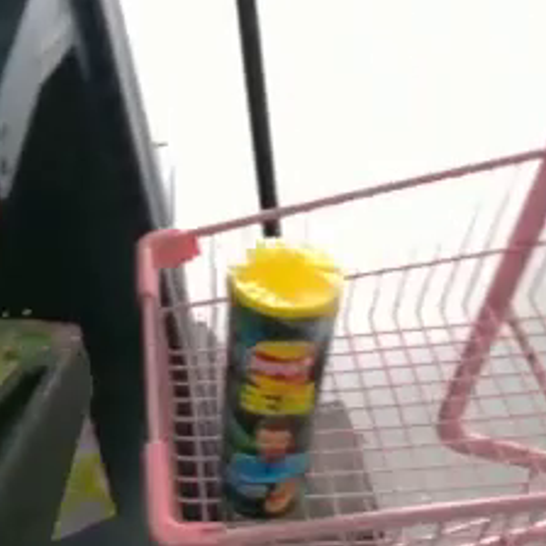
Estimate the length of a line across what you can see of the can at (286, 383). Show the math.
Physical span ≈ 6.2 cm
Edges: (225, 371), (321, 390)
Span in pixels = √((321 − 225)² + (390 − 371)²) = 98 px
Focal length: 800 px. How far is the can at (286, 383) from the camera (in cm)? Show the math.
Distance = focal length × physical span / span in pixels = 800 × 6.2 / 98 = 50.6 cm
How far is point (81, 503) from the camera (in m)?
0.69
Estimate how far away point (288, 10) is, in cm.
272.2
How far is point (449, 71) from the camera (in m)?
2.52
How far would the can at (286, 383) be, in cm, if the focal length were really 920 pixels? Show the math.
Distance = focal length × physical span / span in pixels = 920 × 6.2 / 98 = 58.2 cm
